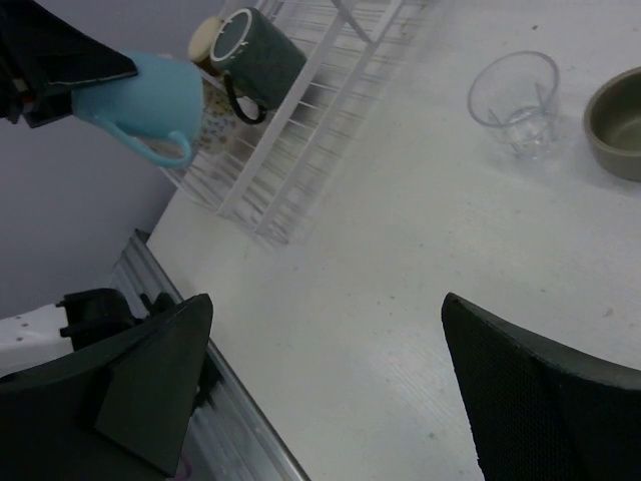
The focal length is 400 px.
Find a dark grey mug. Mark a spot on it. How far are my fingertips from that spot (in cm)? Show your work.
Where the fingertips would meet: pixel (324, 294), depth ≈ 14.9 cm
Dark grey mug: pixel (258, 60), depth ≈ 45.6 cm
Ahead = object depth - fingertip depth = 45.6 - 14.9 = 30.7 cm
Right of the fingertips ≈ -8.0 cm
Down from the fingertips ≈ -23.5 cm
Total distance = √(ahead² + right² + down²) = √(30.7² + (-8.0)² + (-23.5)²) = 39.5 cm
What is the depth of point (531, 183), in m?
0.327
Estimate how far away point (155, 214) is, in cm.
74.7
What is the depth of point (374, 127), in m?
0.455
